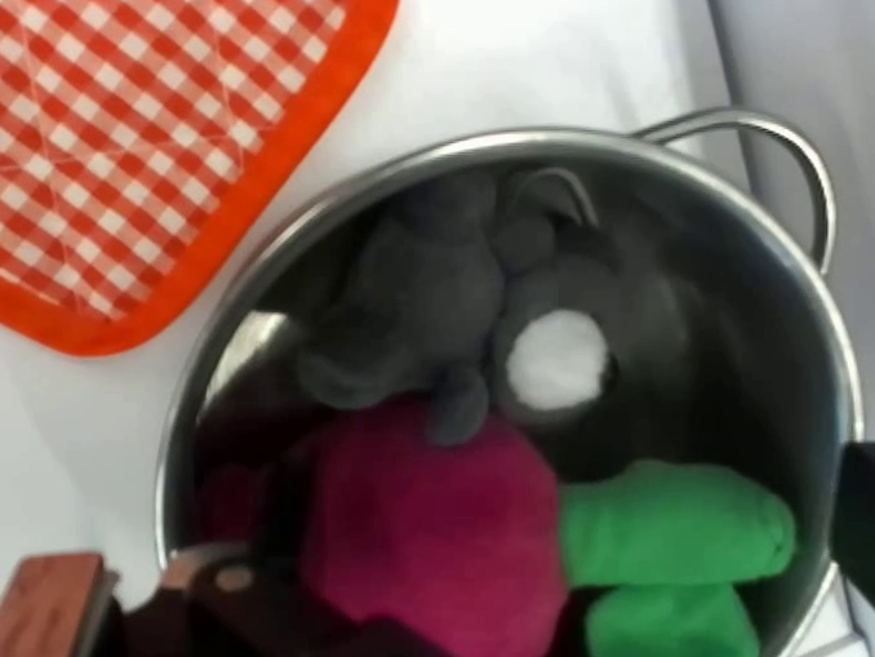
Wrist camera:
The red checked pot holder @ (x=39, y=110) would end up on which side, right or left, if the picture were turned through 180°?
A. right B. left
A.
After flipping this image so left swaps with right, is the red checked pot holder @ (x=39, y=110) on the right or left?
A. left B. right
B.
